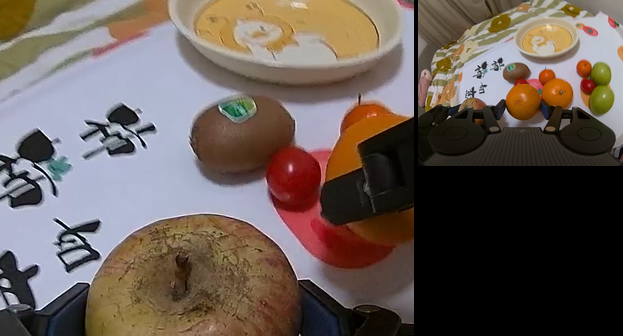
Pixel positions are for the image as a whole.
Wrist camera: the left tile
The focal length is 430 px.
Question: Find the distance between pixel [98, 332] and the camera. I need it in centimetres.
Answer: 11.4 cm

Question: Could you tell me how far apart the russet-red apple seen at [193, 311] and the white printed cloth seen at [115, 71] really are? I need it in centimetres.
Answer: 26.9 cm

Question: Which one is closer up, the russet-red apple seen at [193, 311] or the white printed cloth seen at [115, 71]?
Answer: The russet-red apple

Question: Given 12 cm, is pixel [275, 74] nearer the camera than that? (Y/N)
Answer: N

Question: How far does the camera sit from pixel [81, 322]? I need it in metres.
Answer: 0.121 m

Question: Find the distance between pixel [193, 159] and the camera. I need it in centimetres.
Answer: 27.0 cm

